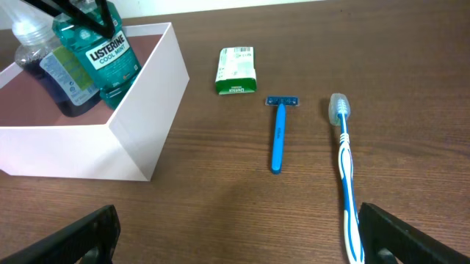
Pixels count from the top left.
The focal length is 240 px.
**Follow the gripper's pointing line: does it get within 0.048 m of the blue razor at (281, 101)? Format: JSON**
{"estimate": false}

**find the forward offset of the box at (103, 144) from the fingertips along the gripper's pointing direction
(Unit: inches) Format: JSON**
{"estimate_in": 4.6}

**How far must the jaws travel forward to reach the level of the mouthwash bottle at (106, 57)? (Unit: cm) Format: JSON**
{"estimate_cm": 23.8}

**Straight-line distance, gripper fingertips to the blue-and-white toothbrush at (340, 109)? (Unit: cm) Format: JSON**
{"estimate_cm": 22.0}

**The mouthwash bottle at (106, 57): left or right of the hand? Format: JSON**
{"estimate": "left"}

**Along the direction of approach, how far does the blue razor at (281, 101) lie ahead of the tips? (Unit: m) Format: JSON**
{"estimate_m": 0.227}

